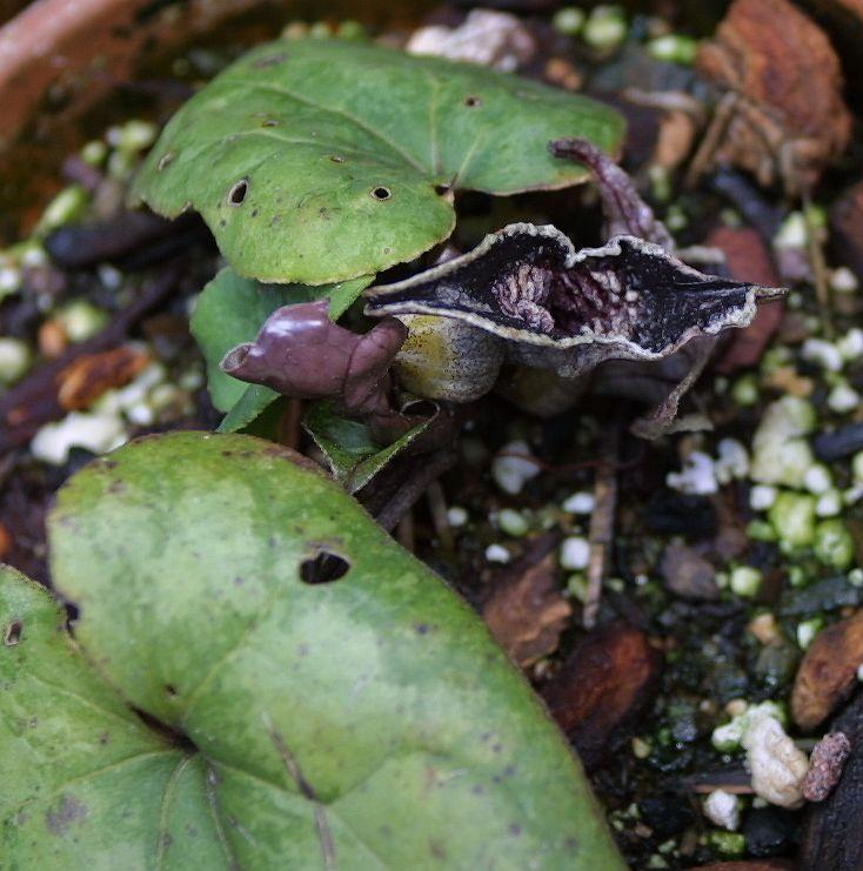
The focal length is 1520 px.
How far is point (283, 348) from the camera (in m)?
0.185
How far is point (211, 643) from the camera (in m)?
0.180
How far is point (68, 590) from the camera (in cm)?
18.1
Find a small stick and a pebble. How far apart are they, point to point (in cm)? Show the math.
Small stick: pixel (601, 526), depth ≈ 22.3 cm
Pebble: pixel (78, 436), depth ≈ 24.5 cm
Offset across the image ≈ 8.3 cm
Depth offset = 24.5 − 22.3 = 2.2 cm
Total distance = √(offset across the image² + depth offset²) = √(8.3² + 2.2²) = 8.6 cm
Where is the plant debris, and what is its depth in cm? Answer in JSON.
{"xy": [528, 605], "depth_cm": 21.9}
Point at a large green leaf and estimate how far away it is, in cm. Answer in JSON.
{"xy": [358, 155], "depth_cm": 21.0}
